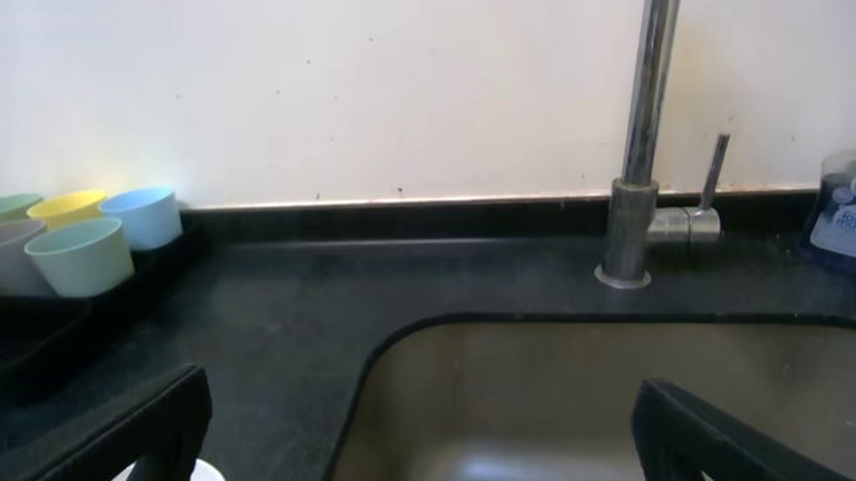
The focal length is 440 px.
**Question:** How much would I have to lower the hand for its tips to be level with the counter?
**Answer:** The drop is 16.4 centimetres.

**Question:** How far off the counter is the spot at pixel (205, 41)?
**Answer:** It's 22.5 centimetres up.

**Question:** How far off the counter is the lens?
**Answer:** It's 23.9 centimetres up.

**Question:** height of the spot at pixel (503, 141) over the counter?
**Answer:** Its height is 10.6 centimetres.

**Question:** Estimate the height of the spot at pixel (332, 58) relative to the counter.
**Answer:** It's 19.9 centimetres up.

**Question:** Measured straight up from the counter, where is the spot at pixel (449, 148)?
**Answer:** Its height is 10.1 centimetres.

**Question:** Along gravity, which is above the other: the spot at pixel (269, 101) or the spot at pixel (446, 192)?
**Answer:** It's the spot at pixel (269, 101).

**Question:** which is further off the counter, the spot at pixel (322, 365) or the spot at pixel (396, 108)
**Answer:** The spot at pixel (396, 108) is higher.

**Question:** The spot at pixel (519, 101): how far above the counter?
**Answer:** Its height is 14.5 centimetres.

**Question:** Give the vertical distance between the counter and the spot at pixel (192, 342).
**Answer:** It's 0.0 centimetres up.

